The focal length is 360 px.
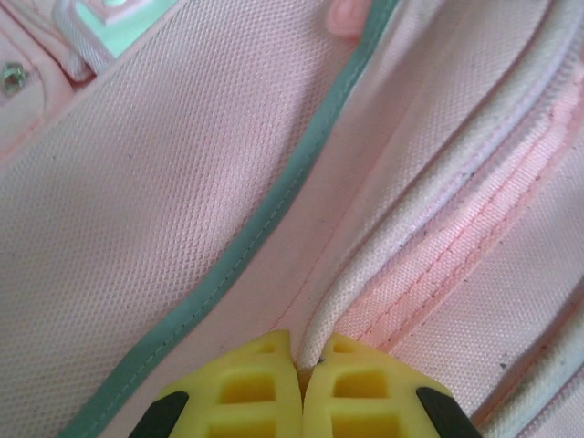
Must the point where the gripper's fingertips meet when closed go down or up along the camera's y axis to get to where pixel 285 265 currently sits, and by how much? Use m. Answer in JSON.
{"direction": "up", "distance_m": 0.021}

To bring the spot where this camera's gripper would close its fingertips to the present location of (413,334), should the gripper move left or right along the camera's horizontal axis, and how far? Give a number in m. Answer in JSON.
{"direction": "right", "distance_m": 0.032}

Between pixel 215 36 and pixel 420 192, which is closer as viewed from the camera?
pixel 420 192

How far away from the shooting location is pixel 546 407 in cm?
9.6

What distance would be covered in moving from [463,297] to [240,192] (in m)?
0.076

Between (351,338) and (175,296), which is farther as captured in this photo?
(175,296)

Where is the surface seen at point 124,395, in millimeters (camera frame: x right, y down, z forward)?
(-50, 51, 102)

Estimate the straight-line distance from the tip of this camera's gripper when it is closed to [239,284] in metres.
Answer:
0.028

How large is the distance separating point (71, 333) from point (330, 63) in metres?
0.121

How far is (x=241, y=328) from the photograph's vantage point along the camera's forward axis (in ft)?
0.334

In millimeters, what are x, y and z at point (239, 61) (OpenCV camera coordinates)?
(-20, -57, 127)

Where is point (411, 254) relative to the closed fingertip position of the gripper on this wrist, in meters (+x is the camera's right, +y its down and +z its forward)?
(0.029, -0.025, 0.002)

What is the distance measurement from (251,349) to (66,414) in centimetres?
6.4

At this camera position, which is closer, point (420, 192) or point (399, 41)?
point (420, 192)

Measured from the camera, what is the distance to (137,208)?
114 millimetres

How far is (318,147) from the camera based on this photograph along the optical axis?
0.391 ft

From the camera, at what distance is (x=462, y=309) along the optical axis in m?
0.103

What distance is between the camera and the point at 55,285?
10.8 centimetres

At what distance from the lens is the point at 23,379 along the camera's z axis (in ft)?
0.330

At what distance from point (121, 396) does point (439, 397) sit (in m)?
0.088

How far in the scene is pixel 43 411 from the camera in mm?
99

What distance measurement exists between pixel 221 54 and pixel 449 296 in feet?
0.364

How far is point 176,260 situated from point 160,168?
0.103ft

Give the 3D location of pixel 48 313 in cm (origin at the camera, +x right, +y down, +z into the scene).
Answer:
(-7.4, 2.8, 10.6)

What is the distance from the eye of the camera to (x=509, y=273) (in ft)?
0.350
